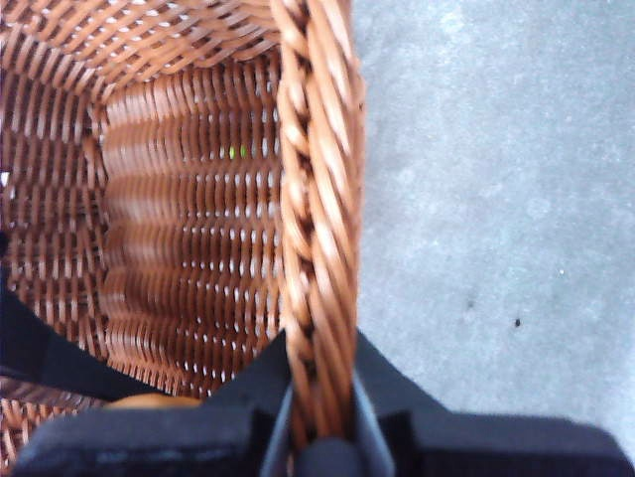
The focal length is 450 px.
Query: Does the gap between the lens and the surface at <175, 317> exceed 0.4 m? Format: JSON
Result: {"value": false}
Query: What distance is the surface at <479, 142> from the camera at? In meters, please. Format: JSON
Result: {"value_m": 0.249}
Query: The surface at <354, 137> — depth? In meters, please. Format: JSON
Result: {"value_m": 0.094}
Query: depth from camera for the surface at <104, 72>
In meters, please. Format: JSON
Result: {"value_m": 0.239}
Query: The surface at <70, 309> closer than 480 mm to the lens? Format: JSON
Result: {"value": true}
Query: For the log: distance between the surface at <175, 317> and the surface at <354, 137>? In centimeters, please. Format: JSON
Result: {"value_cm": 16.3}
